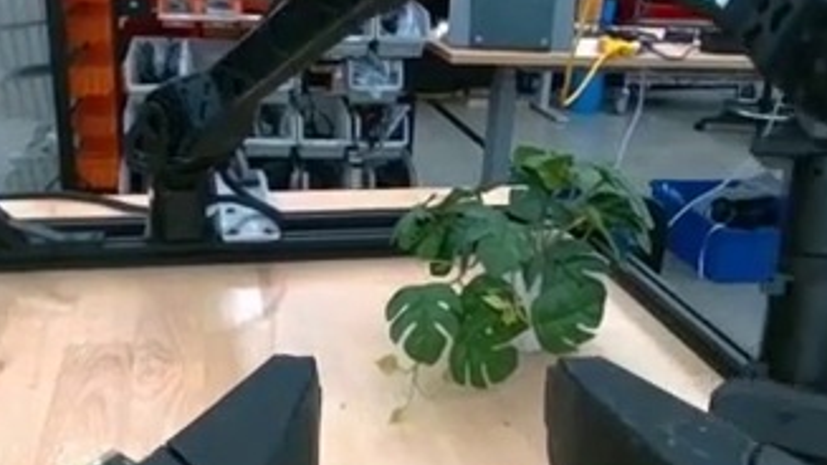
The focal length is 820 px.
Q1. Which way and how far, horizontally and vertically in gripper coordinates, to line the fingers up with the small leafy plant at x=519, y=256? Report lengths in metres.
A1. right by 0.093 m; down by 0.140 m

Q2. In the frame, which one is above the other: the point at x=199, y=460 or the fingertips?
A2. the fingertips

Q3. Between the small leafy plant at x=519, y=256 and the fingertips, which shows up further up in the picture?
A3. the small leafy plant at x=519, y=256

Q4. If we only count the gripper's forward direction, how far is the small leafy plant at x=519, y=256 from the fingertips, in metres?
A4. 0.383 m

